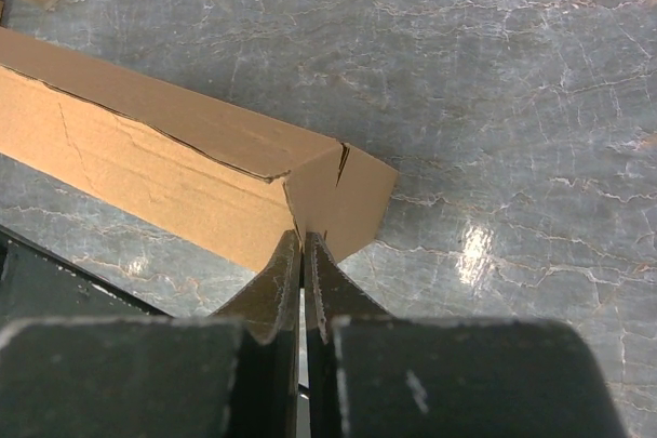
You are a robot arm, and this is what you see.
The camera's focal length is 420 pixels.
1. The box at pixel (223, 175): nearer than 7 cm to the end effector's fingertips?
Yes
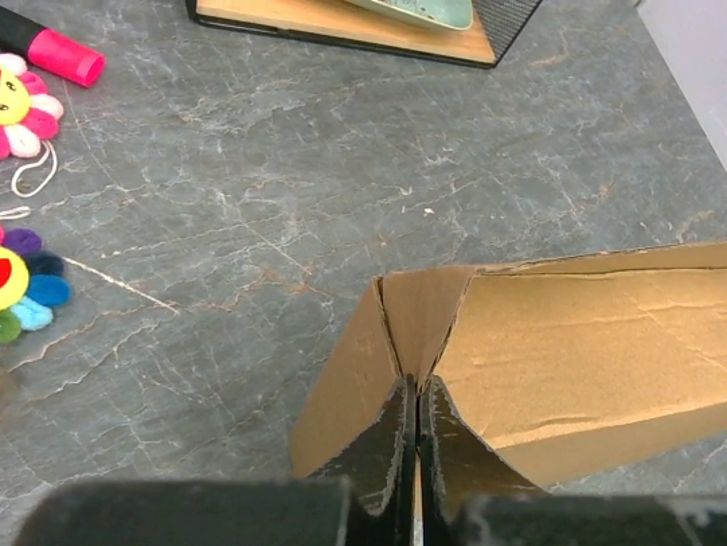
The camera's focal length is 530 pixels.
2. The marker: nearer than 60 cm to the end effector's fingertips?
Yes
